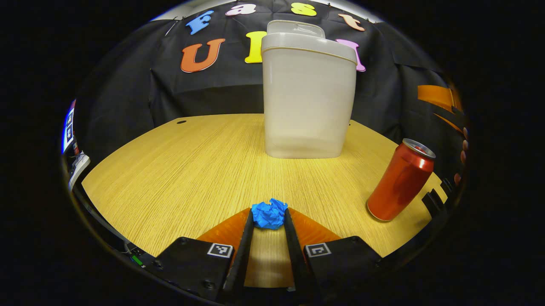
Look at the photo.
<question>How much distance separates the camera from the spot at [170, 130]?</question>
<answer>17.1 inches</answer>
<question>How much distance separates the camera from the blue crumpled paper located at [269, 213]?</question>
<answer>5.2 inches</answer>
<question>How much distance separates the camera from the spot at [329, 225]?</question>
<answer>5.2 inches</answer>
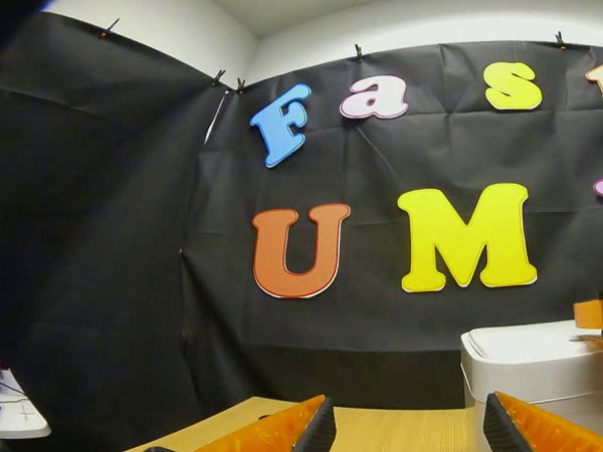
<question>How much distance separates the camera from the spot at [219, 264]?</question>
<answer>36.4 inches</answer>
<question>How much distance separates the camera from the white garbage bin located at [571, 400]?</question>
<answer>5.5 inches</answer>
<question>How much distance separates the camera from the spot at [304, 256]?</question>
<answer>33.9 inches</answer>
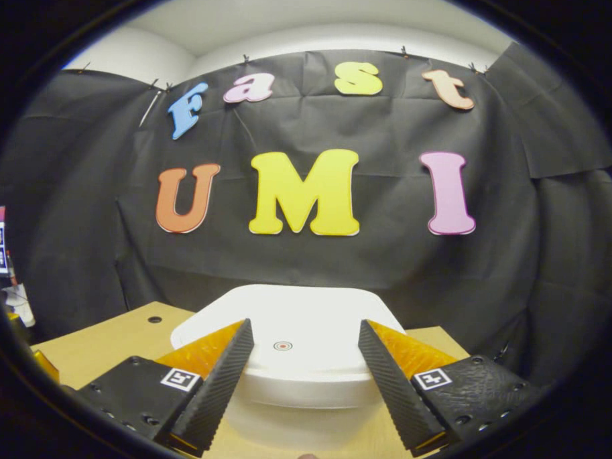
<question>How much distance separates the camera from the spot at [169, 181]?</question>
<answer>30.3 inches</answer>
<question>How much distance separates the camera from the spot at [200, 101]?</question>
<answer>30.9 inches</answer>
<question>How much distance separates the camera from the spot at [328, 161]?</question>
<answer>26.1 inches</answer>
